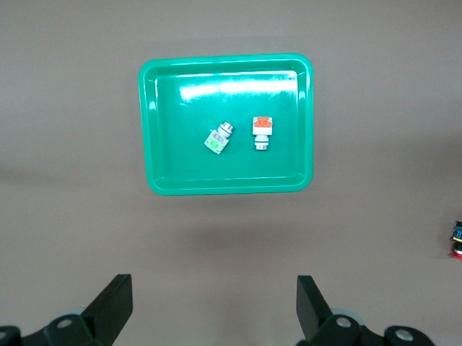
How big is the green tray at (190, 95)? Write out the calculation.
True span ≈ 33.1 cm
Opposite edges: (142, 129), (313, 121)
Apparent span = √((313 - 142)² + (129 - 121)²) = 171 px
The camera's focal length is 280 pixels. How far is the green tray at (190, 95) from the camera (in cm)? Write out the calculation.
Distance = focal length × true span / apparent span = 280 × 33.1 / 171 = 54.2 cm
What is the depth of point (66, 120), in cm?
57.3
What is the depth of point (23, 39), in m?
0.550
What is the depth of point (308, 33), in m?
0.535
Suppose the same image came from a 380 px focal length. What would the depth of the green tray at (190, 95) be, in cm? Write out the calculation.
Distance = focal length × true span / apparent span = 380 × 33.1 / 171 = 73.6 cm
